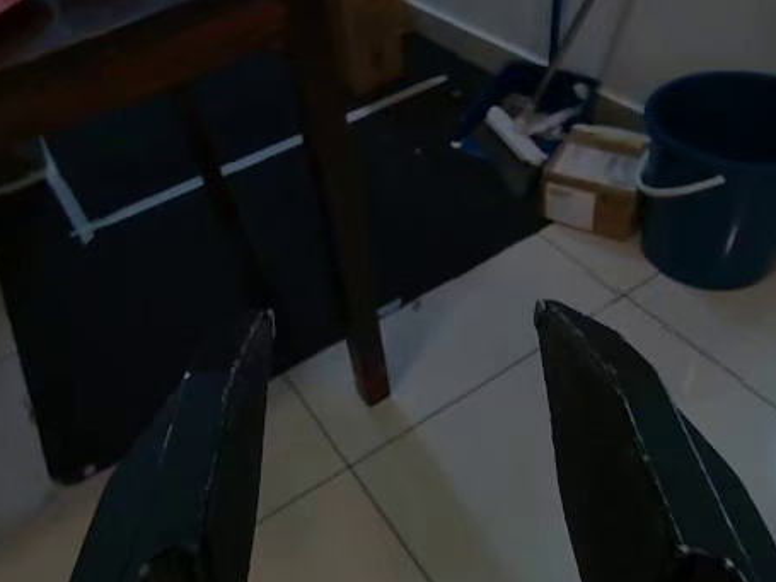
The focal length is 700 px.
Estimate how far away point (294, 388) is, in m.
1.10
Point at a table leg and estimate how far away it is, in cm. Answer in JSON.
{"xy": [331, 157], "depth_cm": 77.9}
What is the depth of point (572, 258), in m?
1.22
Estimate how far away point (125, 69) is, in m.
0.58
